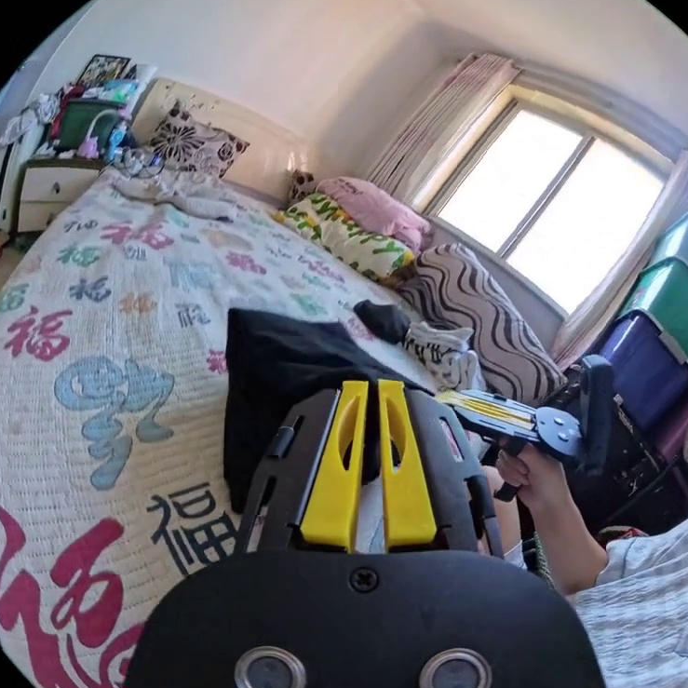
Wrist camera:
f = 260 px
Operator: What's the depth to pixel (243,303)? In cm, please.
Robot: Roughly 50.7 cm.
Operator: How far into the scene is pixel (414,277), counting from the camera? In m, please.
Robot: Roughly 1.466 m.
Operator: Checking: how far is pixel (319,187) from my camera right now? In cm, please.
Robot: Roughly 171.5 cm.
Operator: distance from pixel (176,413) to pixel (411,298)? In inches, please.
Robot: Roughly 52.9 in.
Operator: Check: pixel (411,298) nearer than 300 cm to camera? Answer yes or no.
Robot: Yes.
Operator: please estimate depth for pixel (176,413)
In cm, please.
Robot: Roughly 25.5 cm.
